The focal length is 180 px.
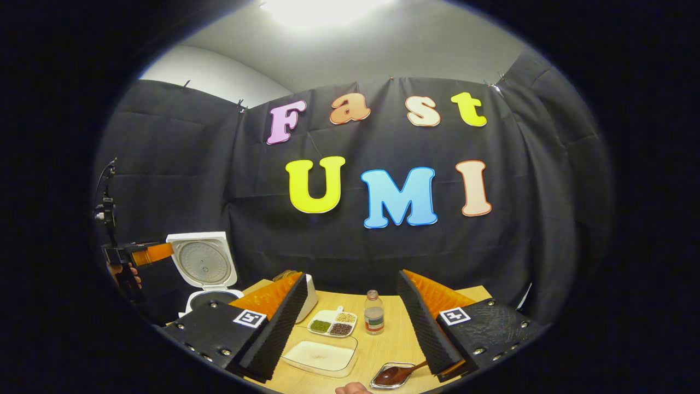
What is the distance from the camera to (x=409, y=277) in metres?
0.128

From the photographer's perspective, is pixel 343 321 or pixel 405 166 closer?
pixel 343 321

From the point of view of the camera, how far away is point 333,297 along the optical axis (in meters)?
0.701

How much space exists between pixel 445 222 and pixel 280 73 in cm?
269.5

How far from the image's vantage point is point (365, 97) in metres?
0.915

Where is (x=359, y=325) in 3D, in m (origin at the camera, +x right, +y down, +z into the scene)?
(0.029, 0.514, 0.479)

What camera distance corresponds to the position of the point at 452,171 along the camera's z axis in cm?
76.6

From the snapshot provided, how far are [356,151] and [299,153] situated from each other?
12.45 inches

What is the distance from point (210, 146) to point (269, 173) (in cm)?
53.0

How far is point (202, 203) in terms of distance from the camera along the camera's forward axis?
804 millimetres

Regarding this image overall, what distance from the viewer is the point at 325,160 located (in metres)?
0.912

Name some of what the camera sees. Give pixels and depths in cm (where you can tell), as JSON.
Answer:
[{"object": "table", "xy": [399, 334]}, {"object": "chopstick holder", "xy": [401, 365]}, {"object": "small bottle", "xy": [373, 319], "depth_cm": 40.4}]

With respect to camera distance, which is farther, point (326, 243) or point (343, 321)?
point (326, 243)

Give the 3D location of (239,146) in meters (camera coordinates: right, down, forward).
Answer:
(-0.736, -0.396, 0.942)

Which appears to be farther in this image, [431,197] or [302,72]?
[302,72]

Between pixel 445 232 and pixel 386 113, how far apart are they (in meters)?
0.785

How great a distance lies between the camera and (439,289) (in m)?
0.101

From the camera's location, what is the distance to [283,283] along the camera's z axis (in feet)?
0.392
